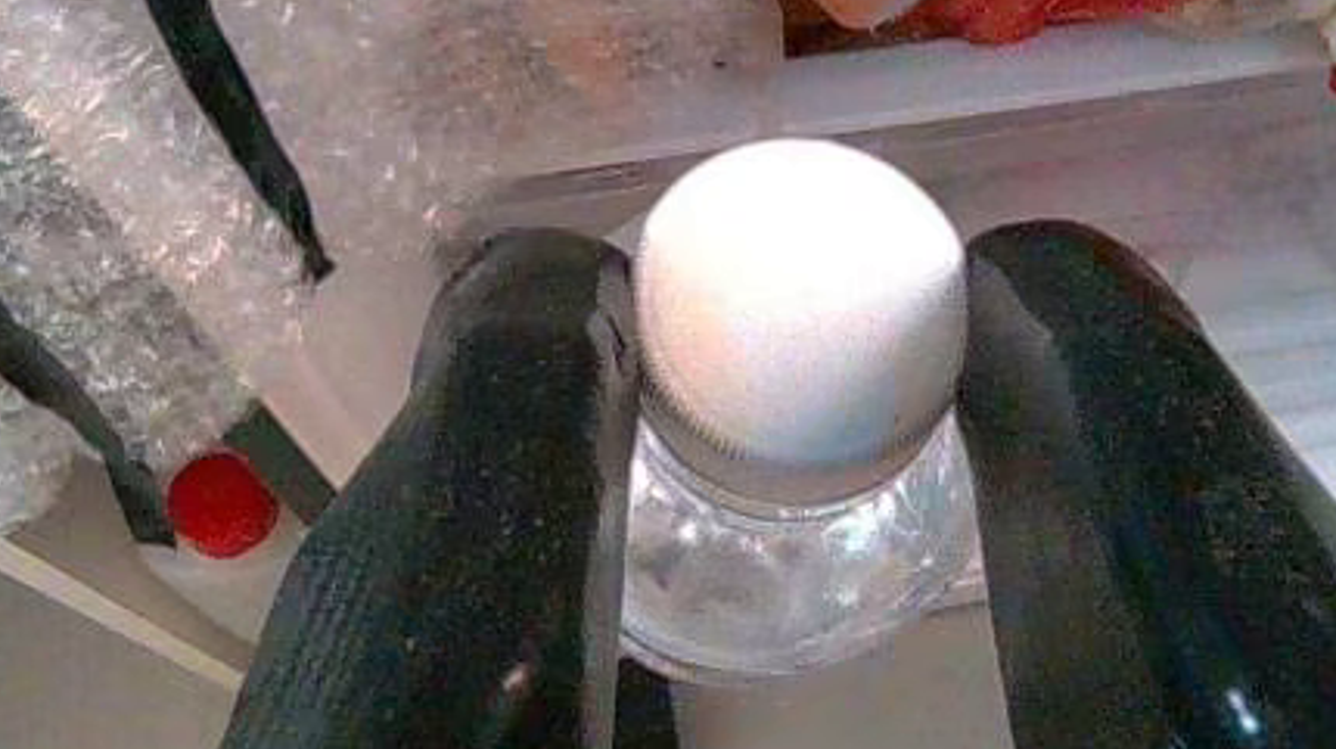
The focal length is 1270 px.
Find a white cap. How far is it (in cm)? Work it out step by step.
Position in the image: (796, 265)
Edge pixels: (800, 141), (800, 505)
Size in pixels = 505 − 141 = 364 px
Physical size ≈ 2.8 cm
Depth = focal length × physical size ÷ size in pixels = 1270 × 2.8 ÷ 364 = 9.8 cm
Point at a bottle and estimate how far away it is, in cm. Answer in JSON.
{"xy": [803, 489], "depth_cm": 9.4}
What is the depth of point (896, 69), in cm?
47.3
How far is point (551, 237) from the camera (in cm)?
9.5
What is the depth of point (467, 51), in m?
0.289
